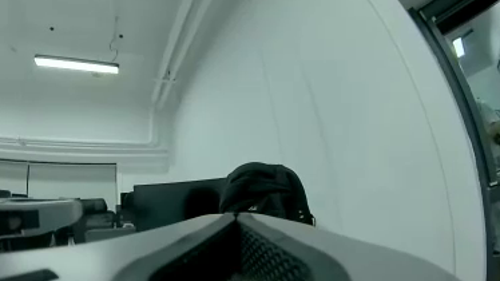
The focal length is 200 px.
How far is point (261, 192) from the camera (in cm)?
64.2
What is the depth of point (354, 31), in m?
0.781
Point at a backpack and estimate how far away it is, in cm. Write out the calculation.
Position in the image: (266, 185)
Edge pixels: (224, 184), (306, 196)
Size in the image = √((306 - 224)² + (196 - 184)²) = 83 px
Actual size ≈ 28.4 cm
Depth = focal length · actual size / size in the image = 200 · 28.4 / 83 = 68.4 cm
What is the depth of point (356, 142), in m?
0.778
